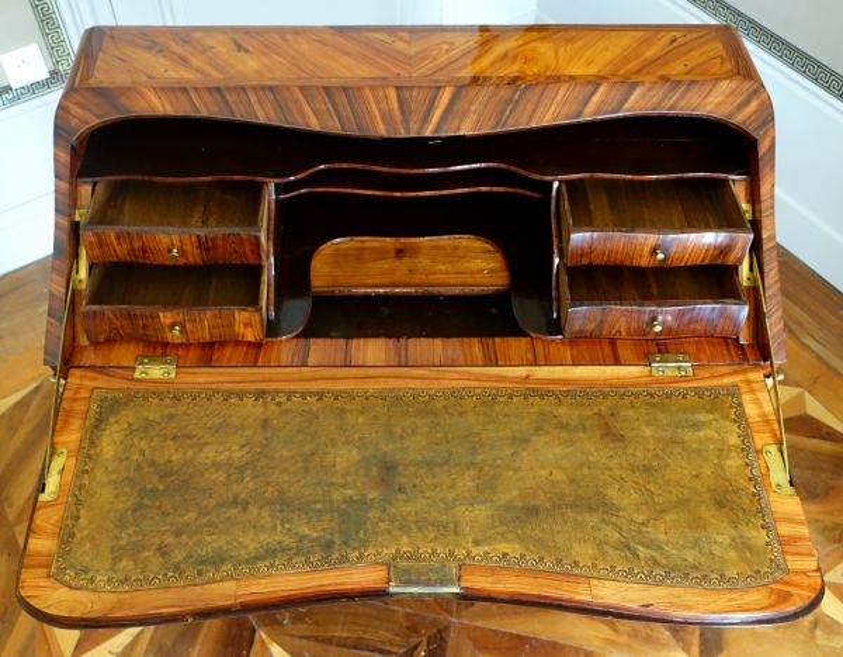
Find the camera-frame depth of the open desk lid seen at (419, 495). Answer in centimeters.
About 135.4 centimeters.

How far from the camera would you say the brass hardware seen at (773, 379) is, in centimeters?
About 142.0 centimeters.

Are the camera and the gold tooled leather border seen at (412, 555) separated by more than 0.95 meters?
Yep.

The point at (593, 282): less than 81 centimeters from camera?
Nope.

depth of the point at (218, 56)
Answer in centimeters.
About 137.7 centimeters.

